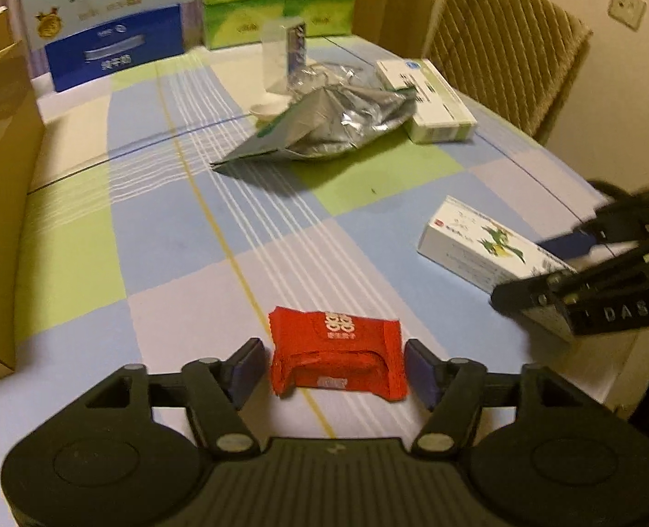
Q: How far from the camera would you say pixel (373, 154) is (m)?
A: 0.290 m from the camera.
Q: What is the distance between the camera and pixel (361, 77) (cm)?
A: 34.3 cm.
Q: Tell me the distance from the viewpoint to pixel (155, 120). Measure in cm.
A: 30.9 cm or so.
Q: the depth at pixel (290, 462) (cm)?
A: I'd estimate 5.6 cm.
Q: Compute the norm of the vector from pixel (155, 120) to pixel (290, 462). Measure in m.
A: My estimate is 0.359 m.
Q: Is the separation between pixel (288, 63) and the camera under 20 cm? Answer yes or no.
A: no
